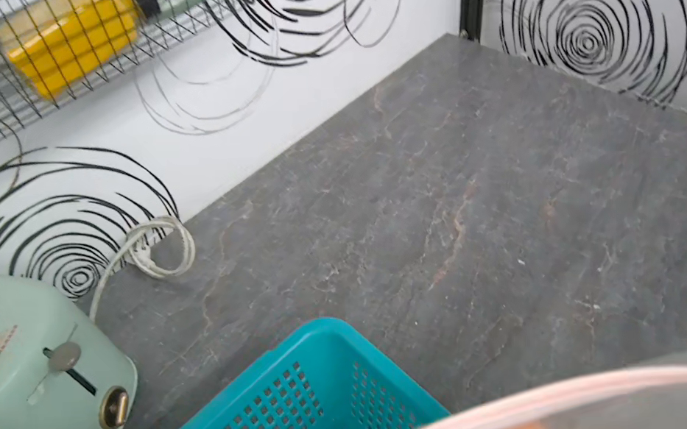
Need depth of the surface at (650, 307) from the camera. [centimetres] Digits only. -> 50.9
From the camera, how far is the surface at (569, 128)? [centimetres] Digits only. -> 71.1
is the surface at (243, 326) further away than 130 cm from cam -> no
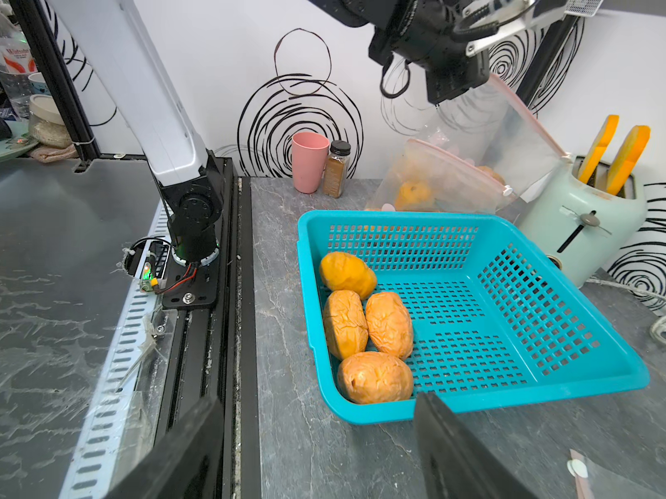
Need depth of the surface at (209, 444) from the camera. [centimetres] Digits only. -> 8.3
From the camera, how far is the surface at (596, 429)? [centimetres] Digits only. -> 36.4
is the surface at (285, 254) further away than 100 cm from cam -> no
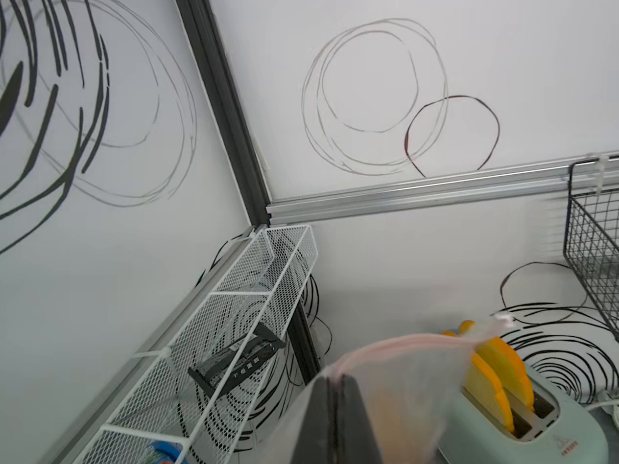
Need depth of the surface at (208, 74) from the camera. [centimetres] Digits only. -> 44.0
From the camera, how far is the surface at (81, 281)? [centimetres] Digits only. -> 29.0
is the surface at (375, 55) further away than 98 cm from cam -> no
